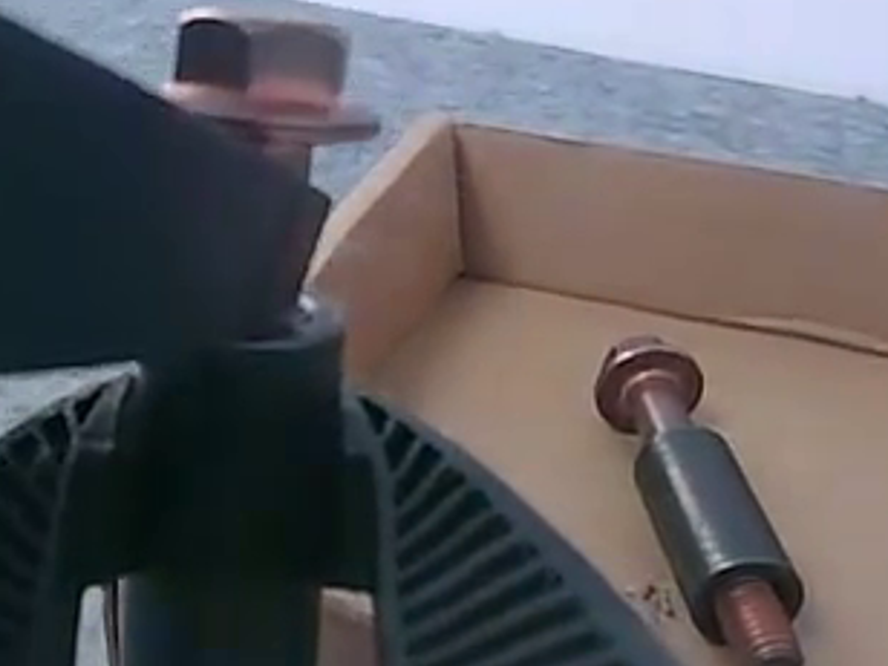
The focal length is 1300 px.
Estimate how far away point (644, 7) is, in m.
0.433
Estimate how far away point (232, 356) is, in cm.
11.0
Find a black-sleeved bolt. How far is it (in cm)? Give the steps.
Location: (742, 589)
Opposite edges: (658, 535), (750, 491)
Size in the image = sqrt((750 - 658)^2 + (535 - 491)^2) = 102 px
Actual size ≈ 1.7 cm
Depth = focal length * actual size / size in the image = 1300 * 1.7 / 102 = 21.7 cm
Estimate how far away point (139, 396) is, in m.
0.117
